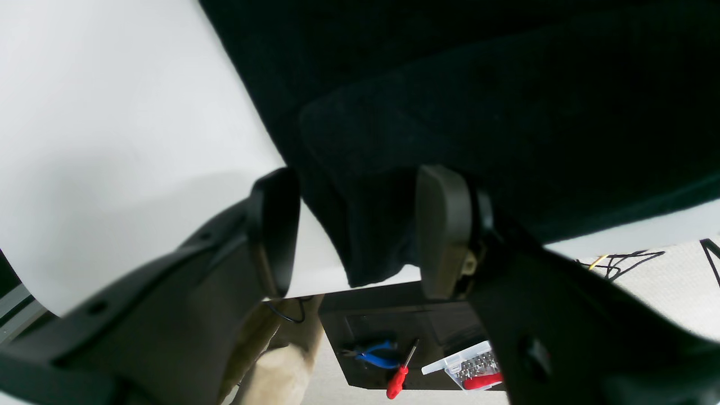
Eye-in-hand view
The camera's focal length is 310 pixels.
Ranking the red screwdriver at (398, 383) and the spot at pixel (557, 174) by depth, the farther comes out as the red screwdriver at (398, 383).
The camera sees the spot at pixel (25, 52) at a depth of 18.3 cm.
Of the spot at pixel (134, 220) and the spot at pixel (80, 29), the shallower in depth is the spot at pixel (80, 29).
When the spot at pixel (112, 71) and the spot at pixel (145, 242) are compared by camera distance, the farther is the spot at pixel (145, 242).
